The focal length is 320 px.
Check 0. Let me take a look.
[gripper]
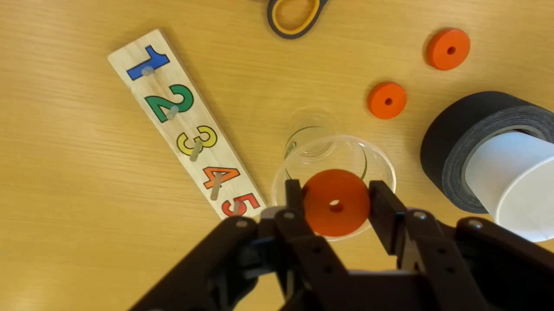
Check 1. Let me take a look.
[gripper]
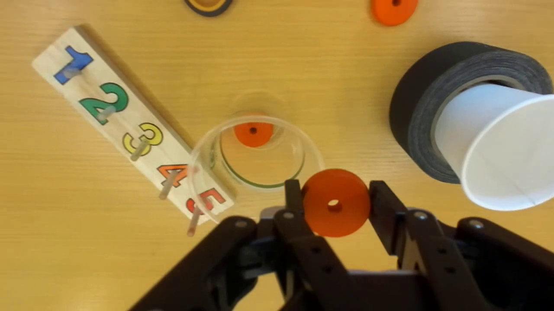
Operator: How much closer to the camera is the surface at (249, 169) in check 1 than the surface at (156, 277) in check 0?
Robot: 7.5 cm
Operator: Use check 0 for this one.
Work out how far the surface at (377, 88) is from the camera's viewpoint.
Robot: 31.0 cm
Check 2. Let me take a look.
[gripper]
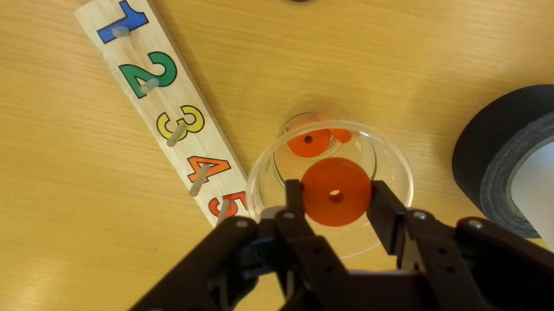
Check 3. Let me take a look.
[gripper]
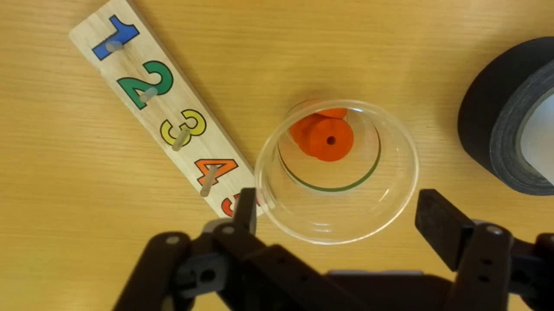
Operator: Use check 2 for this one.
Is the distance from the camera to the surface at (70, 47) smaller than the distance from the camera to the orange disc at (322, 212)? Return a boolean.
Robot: False
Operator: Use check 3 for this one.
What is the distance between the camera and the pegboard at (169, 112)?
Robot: 26.2 cm
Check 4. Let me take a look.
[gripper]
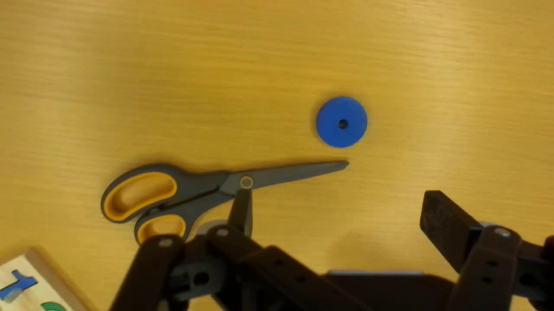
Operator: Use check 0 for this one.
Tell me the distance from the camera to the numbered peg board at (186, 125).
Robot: 30.8 cm
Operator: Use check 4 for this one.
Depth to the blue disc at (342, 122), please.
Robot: 24.0 cm
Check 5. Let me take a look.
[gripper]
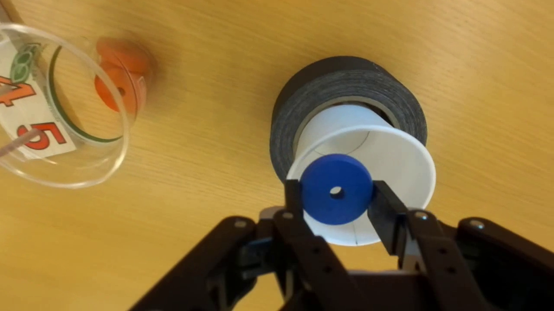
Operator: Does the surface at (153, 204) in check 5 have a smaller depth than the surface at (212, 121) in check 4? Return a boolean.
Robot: False
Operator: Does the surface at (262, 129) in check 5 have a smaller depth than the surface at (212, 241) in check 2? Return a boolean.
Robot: False
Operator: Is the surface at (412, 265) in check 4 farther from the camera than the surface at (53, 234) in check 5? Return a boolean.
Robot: False
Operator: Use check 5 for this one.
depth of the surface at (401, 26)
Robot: 24.9 cm
